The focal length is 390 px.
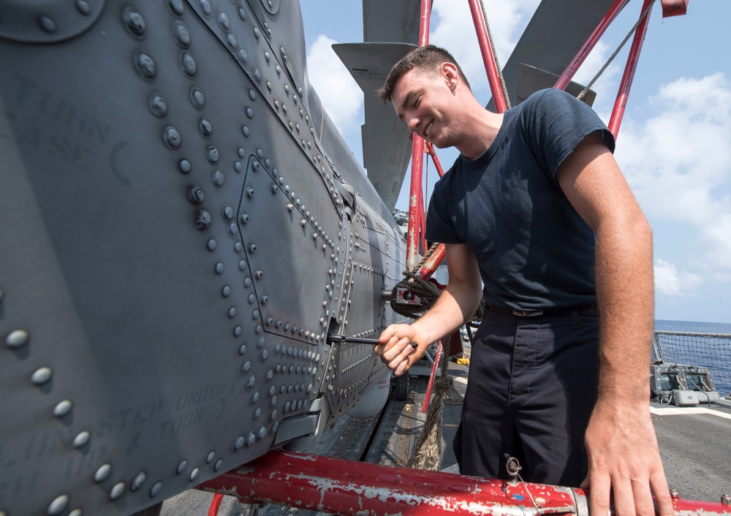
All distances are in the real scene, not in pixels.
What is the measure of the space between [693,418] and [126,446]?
725 cm

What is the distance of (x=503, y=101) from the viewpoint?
299cm

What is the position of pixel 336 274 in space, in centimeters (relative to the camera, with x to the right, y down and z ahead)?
(-13, 7, 169)

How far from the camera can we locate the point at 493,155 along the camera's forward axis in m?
1.48

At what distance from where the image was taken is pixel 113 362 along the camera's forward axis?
0.61 metres

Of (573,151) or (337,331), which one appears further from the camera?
(337,331)

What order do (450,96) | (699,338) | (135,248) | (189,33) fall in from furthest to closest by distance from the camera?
1. (699,338)
2. (450,96)
3. (189,33)
4. (135,248)

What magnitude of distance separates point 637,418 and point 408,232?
2.16m

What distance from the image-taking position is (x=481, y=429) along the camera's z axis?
60.4 inches

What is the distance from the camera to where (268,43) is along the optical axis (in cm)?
108

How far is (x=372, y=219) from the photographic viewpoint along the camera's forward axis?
292cm

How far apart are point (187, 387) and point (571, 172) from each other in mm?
1150

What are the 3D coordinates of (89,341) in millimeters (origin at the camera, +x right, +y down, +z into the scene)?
(-406, 123, 571)

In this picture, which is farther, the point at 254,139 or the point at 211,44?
the point at 254,139

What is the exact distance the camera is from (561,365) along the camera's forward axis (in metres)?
1.31

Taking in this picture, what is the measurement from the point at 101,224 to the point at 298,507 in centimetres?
97

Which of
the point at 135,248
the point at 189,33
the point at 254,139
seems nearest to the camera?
the point at 135,248

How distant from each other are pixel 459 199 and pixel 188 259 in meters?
1.17

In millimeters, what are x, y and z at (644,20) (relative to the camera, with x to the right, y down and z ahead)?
(2261, -1929, 3148)

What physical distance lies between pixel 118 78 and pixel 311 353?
3.44ft

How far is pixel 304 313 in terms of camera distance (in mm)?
1323

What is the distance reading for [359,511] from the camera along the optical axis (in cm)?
106

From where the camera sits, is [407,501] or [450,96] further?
[450,96]
